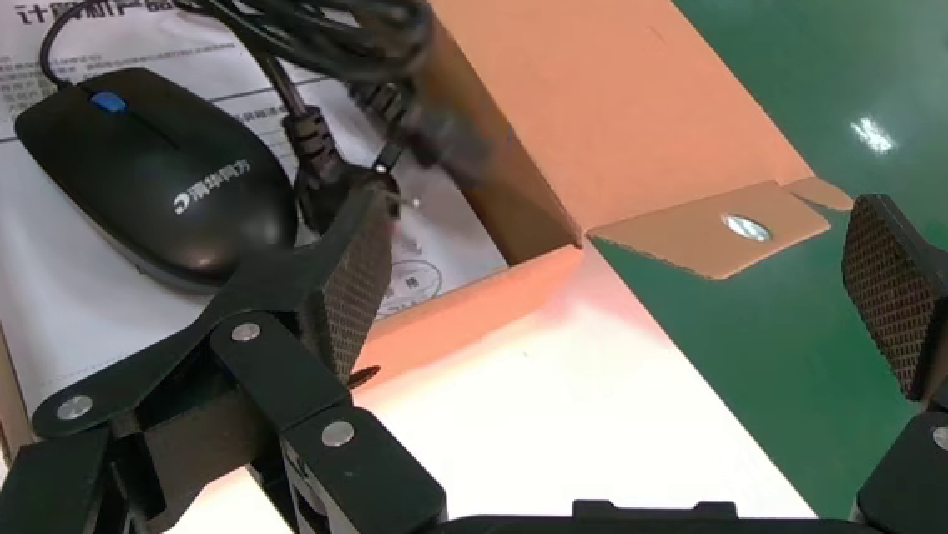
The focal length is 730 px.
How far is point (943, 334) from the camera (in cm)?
11.2
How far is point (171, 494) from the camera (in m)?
0.09
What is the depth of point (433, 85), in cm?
33.0
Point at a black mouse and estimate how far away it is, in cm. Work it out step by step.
Location: (169, 172)
Edges: (102, 230), (226, 114)
Apparent size = √((226 - 102)² + (230 - 114)²) = 170 px
True size ≈ 5.7 cm
Distance = focal length · true size / apparent size = 730 · 5.7 / 170 = 24.5 cm
